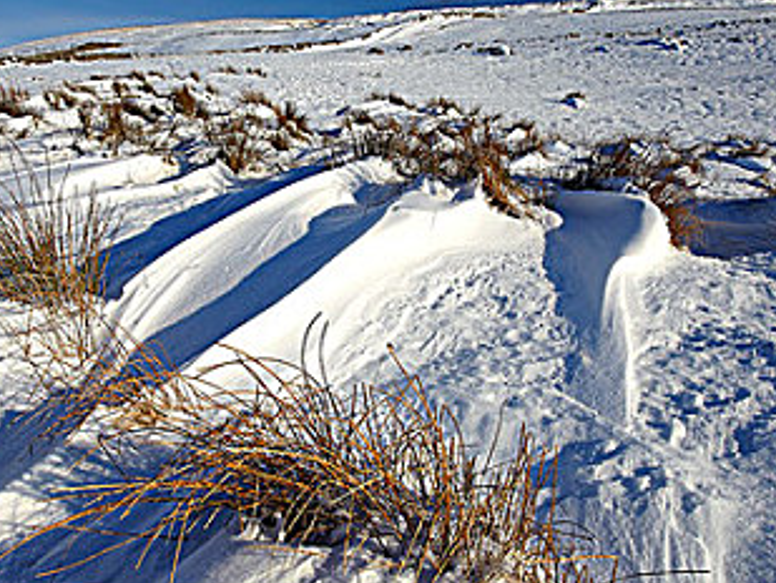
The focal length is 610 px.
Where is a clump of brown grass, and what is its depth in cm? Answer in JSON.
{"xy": [440, 152], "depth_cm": 278.1}
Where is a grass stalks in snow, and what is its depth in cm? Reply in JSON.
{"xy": [36, 260], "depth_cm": 173.5}
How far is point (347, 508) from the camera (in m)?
1.15
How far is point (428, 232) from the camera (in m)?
2.09
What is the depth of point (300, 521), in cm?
116.2
